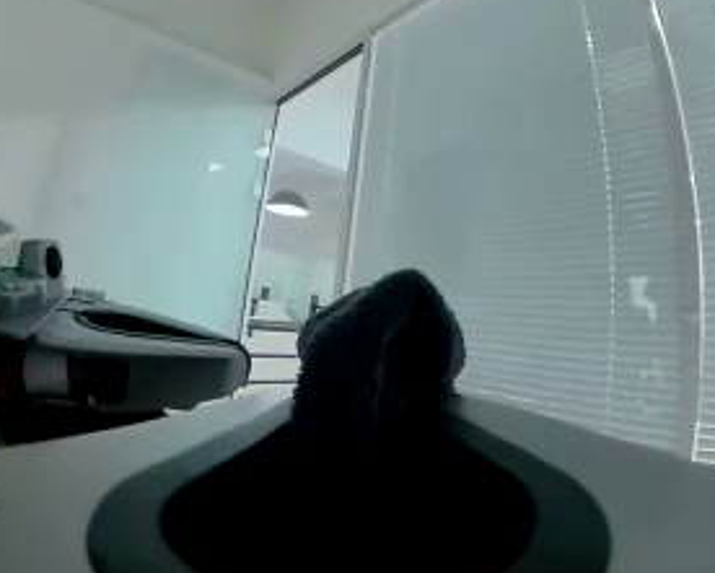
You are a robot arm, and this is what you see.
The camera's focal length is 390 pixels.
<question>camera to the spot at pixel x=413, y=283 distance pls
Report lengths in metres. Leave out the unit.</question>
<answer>0.094</answer>
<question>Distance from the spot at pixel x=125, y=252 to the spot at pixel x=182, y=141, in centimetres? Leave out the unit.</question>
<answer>68.5</answer>
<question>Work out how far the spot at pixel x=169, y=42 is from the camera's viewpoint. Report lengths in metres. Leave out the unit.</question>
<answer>1.851</answer>
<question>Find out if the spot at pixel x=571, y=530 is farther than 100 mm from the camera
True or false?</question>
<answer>false</answer>
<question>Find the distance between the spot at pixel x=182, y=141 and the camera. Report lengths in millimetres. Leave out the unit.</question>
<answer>1954</answer>
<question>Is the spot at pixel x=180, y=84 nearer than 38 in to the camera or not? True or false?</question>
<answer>false</answer>
